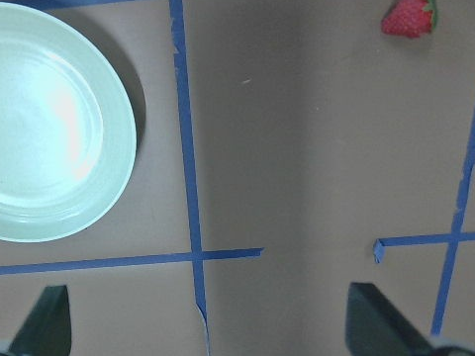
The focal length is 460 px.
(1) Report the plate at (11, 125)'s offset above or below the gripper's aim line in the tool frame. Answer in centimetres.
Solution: up: 3.9 centimetres
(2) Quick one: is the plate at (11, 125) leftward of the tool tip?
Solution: yes
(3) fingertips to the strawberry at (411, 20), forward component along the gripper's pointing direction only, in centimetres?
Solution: 18.9 centimetres
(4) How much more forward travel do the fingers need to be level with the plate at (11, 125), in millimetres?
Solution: 228 millimetres
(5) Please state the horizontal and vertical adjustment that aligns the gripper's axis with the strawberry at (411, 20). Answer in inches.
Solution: right: 5.8 inches, then up: 4.5 inches
